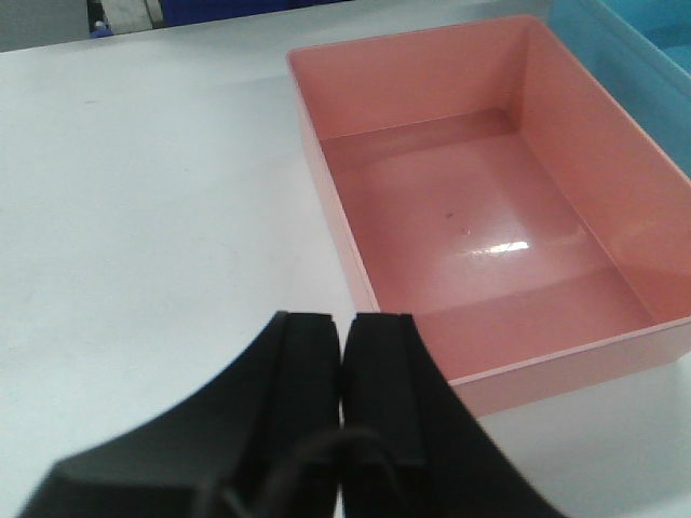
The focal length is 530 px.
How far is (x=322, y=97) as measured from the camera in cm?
48.2

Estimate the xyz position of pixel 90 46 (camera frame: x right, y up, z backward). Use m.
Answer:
(-0.286, 0.222, -0.633)

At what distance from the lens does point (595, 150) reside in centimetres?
41.8

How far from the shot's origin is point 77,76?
1.951 feet

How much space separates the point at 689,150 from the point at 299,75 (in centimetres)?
31.8

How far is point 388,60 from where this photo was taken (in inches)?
18.58

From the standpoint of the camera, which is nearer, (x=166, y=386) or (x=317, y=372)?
(x=317, y=372)

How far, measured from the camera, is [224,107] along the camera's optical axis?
552mm

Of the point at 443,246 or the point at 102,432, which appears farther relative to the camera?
the point at 443,246

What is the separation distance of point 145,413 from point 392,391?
317 millimetres

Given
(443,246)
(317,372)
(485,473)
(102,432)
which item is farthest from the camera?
(443,246)

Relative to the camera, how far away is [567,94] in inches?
17.33

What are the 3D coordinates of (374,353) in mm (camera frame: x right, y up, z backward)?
(8, -22, -98)

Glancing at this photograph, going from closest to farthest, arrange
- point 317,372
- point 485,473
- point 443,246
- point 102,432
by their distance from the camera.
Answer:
1. point 485,473
2. point 317,372
3. point 102,432
4. point 443,246

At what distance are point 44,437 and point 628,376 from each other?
391mm

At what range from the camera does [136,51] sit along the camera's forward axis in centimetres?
62.3

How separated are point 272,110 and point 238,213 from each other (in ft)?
0.46

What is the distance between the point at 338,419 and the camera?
81 mm

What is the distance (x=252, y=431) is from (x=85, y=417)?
0.34 m

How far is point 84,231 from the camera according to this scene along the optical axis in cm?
45.6

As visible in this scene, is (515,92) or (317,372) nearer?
(317,372)

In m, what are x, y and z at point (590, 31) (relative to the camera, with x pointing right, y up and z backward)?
(0.230, 0.182, -0.481)

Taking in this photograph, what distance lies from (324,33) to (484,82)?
21.9 cm
